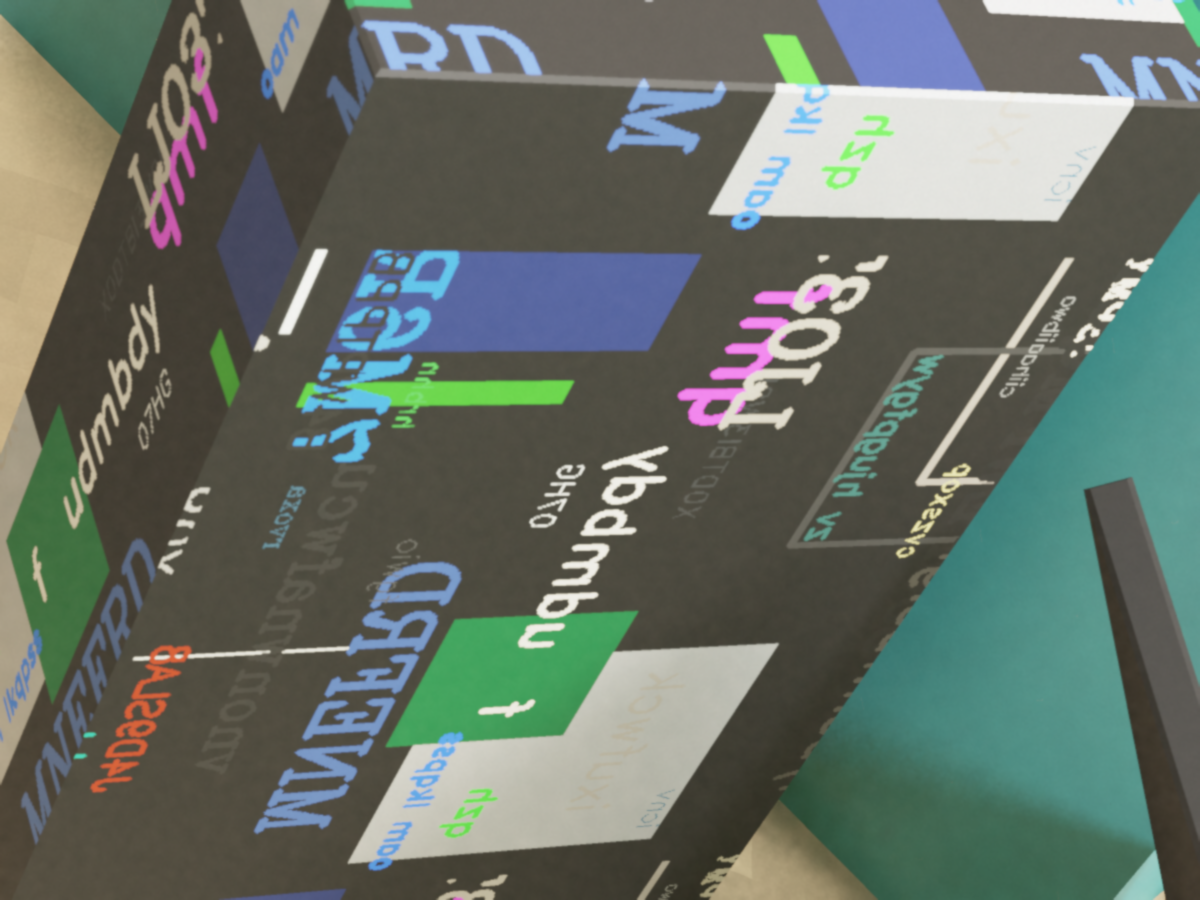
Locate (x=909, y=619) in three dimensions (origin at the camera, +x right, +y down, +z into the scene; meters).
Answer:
(0.060, 0.033, 0.668)

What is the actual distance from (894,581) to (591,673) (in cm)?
5.6

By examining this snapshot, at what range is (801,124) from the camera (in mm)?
492

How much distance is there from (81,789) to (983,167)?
0.599 ft

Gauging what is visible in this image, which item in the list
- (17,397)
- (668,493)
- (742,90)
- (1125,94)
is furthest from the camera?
(17,397)

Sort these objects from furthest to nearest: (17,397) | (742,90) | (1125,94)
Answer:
(17,397) → (1125,94) → (742,90)

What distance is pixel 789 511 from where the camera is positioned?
57.3 centimetres

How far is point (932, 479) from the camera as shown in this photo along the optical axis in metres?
0.579

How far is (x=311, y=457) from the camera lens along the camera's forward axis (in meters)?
0.517

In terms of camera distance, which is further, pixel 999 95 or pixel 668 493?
pixel 668 493

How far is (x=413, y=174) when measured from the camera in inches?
18.61

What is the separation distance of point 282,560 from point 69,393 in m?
0.052

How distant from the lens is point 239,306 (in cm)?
49.7

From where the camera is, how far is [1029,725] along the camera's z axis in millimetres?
658

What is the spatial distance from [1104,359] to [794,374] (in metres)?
0.094

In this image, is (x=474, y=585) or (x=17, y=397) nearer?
(x=474, y=585)

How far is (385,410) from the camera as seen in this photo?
0.514m

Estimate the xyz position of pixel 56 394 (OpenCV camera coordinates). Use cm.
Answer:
(-9.0, -0.9, 56.5)

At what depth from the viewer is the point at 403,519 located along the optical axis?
0.538 m

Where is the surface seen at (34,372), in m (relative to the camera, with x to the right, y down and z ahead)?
(-0.095, -0.013, 0.575)

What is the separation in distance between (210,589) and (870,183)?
4.77 inches

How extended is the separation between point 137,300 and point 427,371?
0.173ft
